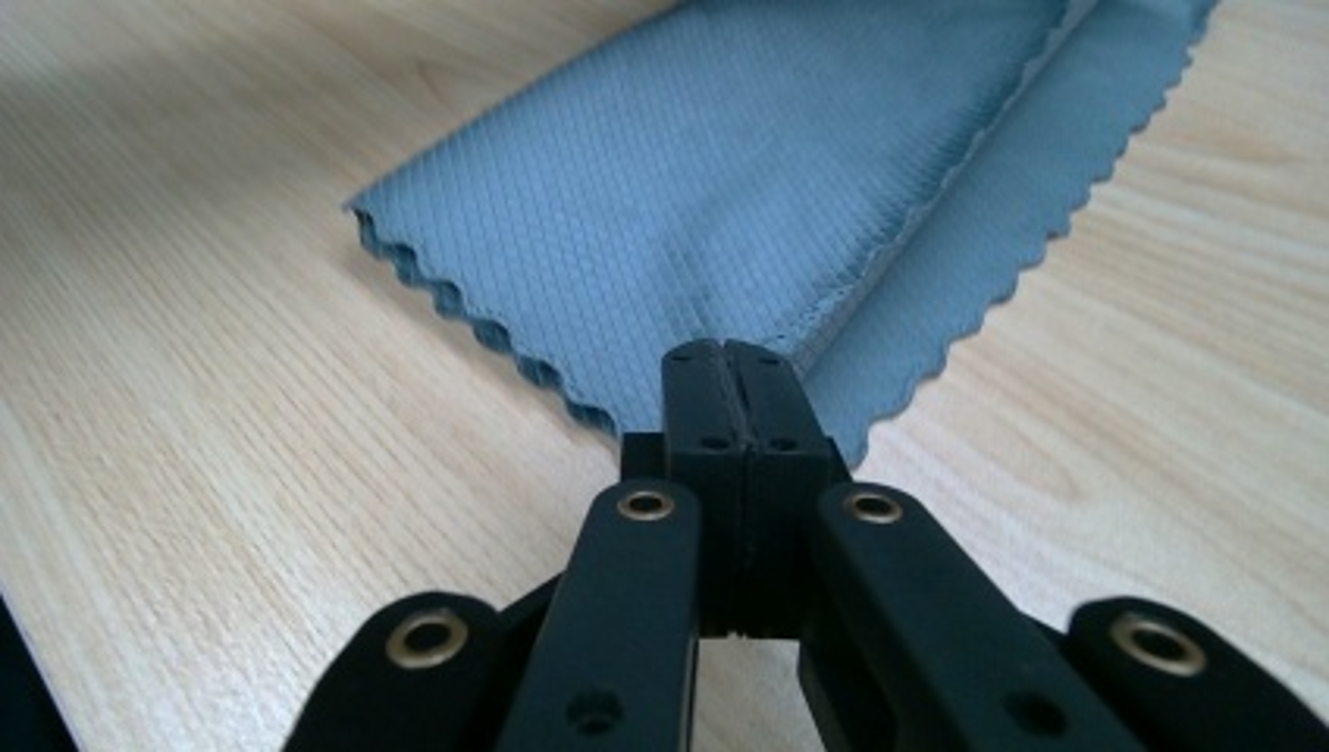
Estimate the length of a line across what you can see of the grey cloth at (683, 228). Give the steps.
Real size: about 16.2 cm
Opposite edges: (362, 228), (1067, 228)
Size in pixels = 1067 - 362 = 705 px
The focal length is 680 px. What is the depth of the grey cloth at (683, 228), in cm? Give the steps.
Distance = focal length * real size / size in pixels = 680 * 16.2 / 705 = 15.6 cm
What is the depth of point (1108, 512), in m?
0.117
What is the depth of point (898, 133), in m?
0.178
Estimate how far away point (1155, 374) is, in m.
0.134
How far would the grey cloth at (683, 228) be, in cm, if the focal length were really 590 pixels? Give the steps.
Distance = focal length * real size / size in pixels = 590 * 16.2 / 705 = 13.6 cm
